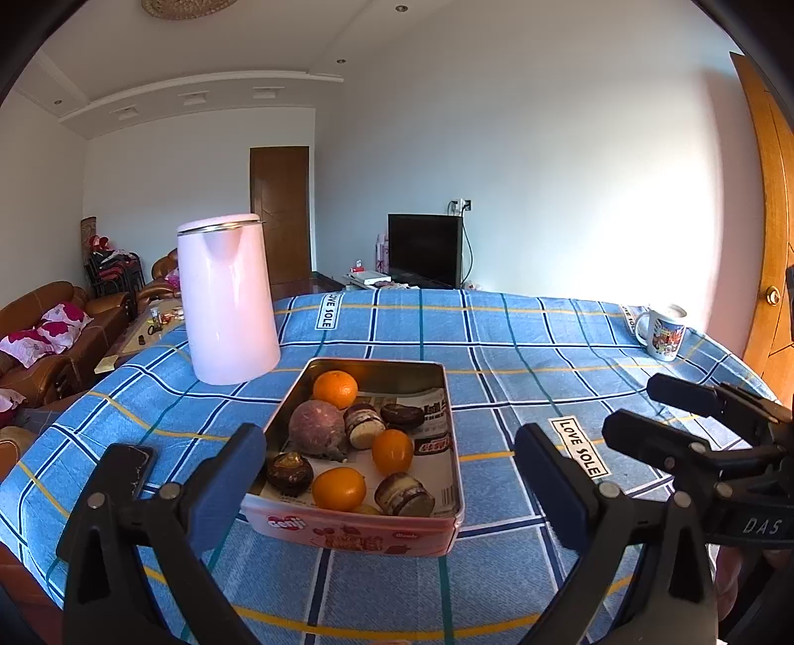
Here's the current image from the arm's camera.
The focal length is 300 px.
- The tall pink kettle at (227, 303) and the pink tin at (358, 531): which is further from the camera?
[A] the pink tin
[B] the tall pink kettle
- [B]
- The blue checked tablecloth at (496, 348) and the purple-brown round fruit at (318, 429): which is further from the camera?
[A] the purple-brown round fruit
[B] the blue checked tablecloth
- [B]
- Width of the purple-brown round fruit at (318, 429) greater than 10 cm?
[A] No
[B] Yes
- [A]
